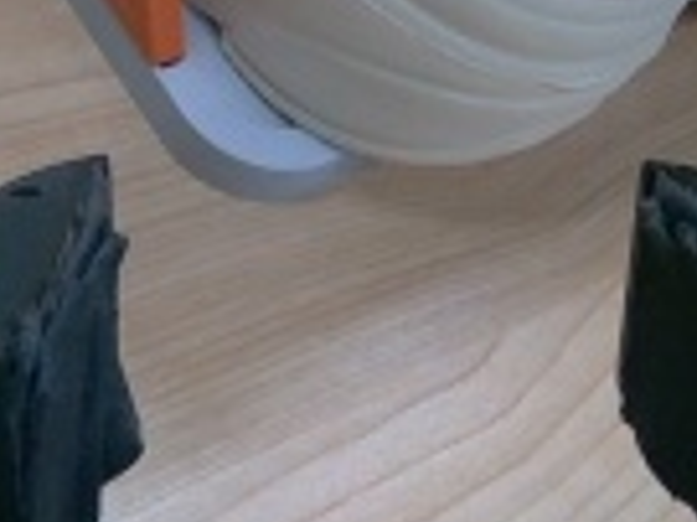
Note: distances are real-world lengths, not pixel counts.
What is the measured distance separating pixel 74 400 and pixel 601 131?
195 millimetres

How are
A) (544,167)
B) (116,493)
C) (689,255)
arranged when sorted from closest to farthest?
(689,255) → (116,493) → (544,167)

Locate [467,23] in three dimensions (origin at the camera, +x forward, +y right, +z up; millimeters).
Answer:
(184, 19, 39)

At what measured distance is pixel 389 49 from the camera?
190mm

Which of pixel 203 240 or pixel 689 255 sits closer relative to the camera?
pixel 689 255

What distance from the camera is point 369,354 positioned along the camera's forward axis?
0.698 feet

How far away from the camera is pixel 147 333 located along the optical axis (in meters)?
0.20

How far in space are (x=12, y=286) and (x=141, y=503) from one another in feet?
0.36

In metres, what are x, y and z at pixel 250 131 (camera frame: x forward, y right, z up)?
(0.211, -0.019, 0.024)

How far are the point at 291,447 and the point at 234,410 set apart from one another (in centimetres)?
1.2

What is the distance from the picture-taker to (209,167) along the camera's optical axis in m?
0.21

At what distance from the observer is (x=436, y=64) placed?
0.624 feet

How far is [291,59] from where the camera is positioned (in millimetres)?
202

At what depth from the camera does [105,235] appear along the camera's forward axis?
0.325 feet

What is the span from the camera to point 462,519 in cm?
20.6

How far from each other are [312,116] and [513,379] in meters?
0.07

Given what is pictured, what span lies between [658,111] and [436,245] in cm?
7.7

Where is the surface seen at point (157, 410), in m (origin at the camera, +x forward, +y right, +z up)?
(0.192, -0.033, -0.026)

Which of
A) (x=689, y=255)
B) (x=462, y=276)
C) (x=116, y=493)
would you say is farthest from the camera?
(x=462, y=276)

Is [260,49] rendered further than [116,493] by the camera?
Yes

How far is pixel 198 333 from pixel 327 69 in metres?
0.05

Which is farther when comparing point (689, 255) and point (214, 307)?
point (214, 307)

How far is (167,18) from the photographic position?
20.3 cm
